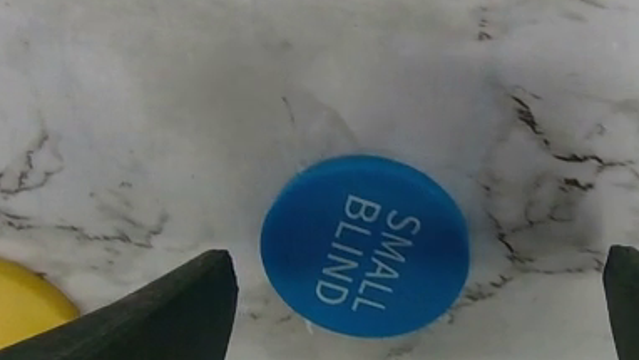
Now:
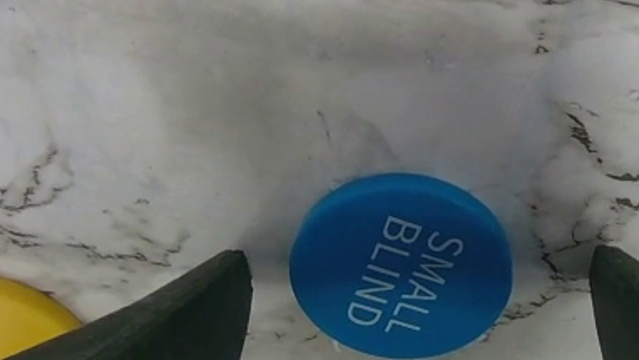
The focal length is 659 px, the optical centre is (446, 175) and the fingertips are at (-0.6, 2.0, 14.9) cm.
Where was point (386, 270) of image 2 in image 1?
[350, 249]
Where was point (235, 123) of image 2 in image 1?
[207, 109]
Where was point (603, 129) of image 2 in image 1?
[547, 112]
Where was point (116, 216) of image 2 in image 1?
[102, 199]
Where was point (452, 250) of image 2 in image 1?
[410, 228]
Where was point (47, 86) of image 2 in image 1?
[39, 75]
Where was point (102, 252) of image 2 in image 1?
[90, 233]
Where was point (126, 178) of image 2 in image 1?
[110, 162]
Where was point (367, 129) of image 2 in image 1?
[328, 114]
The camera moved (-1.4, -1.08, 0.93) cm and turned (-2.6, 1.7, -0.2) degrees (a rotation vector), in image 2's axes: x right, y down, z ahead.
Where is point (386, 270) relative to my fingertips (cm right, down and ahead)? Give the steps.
In image 1: (350, 249)
Lens distortion: small
Corrected for the turn = (350, 249) rotated by (2.6, -1.7, 0.2) degrees = (330, 219)
Disparity in x = 330 - 386 = -56 px
Pixels from centre = 330 - 446 = -116 px
Depth = (focal length * move right - pixels from centre * move ahead) / disparity = (659 * (-1.4) - (-116) * 0.93) / (-56) = (-922.6 - (-107.88)) / (-56) = -814.72 / (-56) = 14.5 cm
Right of the camera = (x - centre x) * depth / focal length = (386 - 446) * 14.5 / 659 = -1.3 cm
Down from the camera = (y - centre y) * depth / focal length = (270 - 175) * 14.5 / 659 = 2.1 cm
From the fingertips = (right, down, depth) - fingertips = (-1.3, 2.1, 14.5) - (-0.6, 2.0, 14.9) = (-0.7, 0.1, -0.4) cm
Between the fingers? yes
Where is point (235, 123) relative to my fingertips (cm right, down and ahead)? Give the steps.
In image 1: (207, 109)
Lens distortion: small
Corrected for the turn = (207, 109) rotated by (2.6, -1.7, 0.2) degrees = (183, 77)
Disparity in x = 183 - 235 = -52 px
Pixels from centre = 183 - 446 = -263 px
Depth = (focal length * move right - pixels from centre * move ahead) / disparity = (659 * (-1.4) - (-263) * 0.93) / (-52) = (-922.6 - (-244.59)) / (-52) = -678.01 / (-52) = 13.0 cm
Right of the camera = (x - centre x) * depth / focal length = (235 - 446) * 13.0 / 659 = -4.2 cm
Down from the camera = (y - centre y) * depth / focal length = (123 - 175) * 13.0 / 659 = -1.0 cm
From the fingertips = (right, down, depth) - fingertips = (-4.2, -1.0, 13.0) - (-0.6, 2.0, 14.9) = (-3.6, -3.0, -1.9) cm
Between the fingers? no
